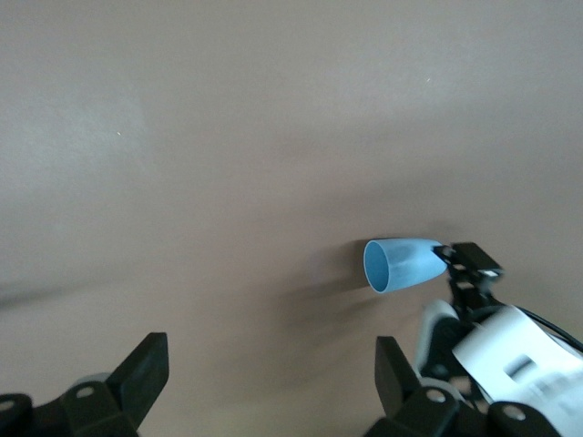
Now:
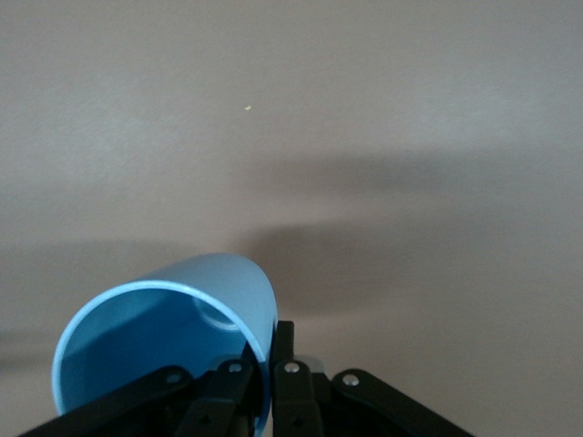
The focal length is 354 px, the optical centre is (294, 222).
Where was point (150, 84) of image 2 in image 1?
[53, 126]
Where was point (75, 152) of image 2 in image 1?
[14, 172]
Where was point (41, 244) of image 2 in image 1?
[4, 229]
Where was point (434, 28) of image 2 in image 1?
[222, 71]
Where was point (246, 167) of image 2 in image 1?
[122, 168]
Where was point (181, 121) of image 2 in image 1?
[77, 146]
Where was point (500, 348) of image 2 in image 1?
[308, 258]
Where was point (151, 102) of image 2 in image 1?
[56, 137]
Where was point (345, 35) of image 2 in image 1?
[167, 82]
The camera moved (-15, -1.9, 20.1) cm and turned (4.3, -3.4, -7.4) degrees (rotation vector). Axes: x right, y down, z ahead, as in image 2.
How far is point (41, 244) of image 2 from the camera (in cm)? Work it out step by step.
In image 1: (4, 229)
Lens distortion: small
Corrected for the turn = (4, 229) rotated by (-4.3, 3.4, 7.4) degrees = (37, 220)
Parallax in y = 220 − 244 = -24 px
Pixels from centre = 220 − 222 = -2 px
Depth = (focal length × move down − pixels from centre × move ahead) ÷ parallax = (354 × (-1.9) − (-2) × 20.1) ÷ (-24) = (-672.6 − (-40.2)) ÷ (-24) = -632.4 ÷ (-24) = 26.3 cm
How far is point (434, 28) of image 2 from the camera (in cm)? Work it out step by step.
In image 1: (222, 71)
Lens distortion: small
Corrected for the turn = (222, 71) rotated by (-4.3, 3.4, 7.4) degrees = (263, 96)
Parallax in x = 263 − 434 = -171 px
Pixels from centre = 263 − 294 = -31 px
Depth = (focal length × move right − pixels from centre × move ahead) ÷ parallax = (354 × (-15) − (-31) × 20.1) ÷ (-171) = (-5310 − (-623.1)) ÷ (-171) = -4686.9 ÷ (-171) = 27.4 cm
